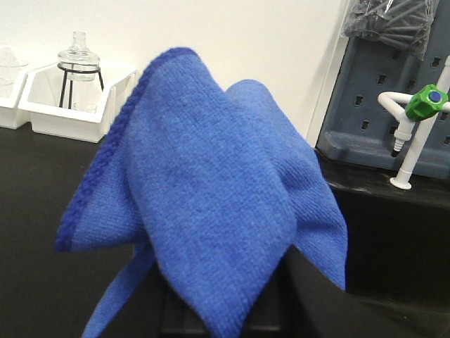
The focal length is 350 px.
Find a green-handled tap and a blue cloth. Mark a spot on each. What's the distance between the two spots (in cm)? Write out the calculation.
Green-handled tap: pixel (422, 105), depth ≈ 49.7 cm
Blue cloth: pixel (211, 204), depth ≈ 8.8 cm
Difference across the image ≈ 29.6 cm
Depth difference = 49.7 − 8.8 = 40.9 cm
Straight-line distance = √(difference across the image² + depth difference²) = √(29.6² + 40.9²) = 50.5 cm
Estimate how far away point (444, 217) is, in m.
0.707
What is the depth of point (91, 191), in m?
0.115
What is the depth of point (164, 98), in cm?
10.3
